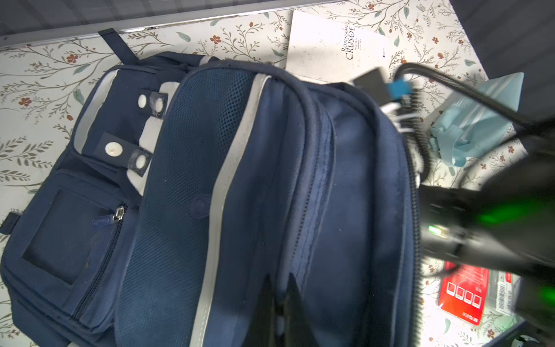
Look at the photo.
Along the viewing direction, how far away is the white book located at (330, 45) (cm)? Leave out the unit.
39.3
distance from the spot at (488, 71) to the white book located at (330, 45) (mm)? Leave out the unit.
437
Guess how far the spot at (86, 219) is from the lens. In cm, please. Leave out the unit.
24.5
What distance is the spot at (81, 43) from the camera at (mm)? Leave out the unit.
332
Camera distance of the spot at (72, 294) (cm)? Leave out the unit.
22.5
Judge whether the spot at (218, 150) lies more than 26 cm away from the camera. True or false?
false
